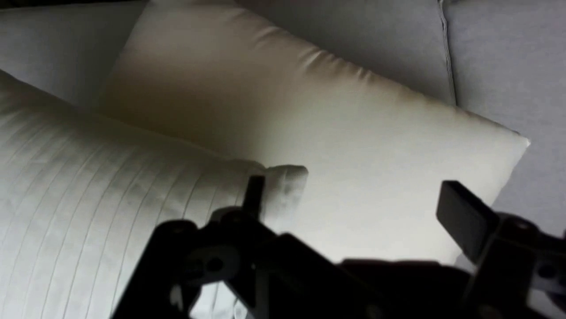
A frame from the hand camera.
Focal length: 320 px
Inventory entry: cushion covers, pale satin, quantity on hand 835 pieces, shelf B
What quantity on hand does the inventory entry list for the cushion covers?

835 pieces

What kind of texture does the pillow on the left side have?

Pleated lines, like ribs

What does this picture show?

Two pale pillows lie on a grey cushioned surface, with dark gripper parts in view along the bottom.

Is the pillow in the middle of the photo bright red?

No, it's cream or off-white.

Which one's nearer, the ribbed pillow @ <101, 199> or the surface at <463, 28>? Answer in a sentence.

In the depth comparison of the ribbed pillow @ <101, 199> and the surface at <463, 28>, the closer one is the ribbed pillow @ <101, 199>.

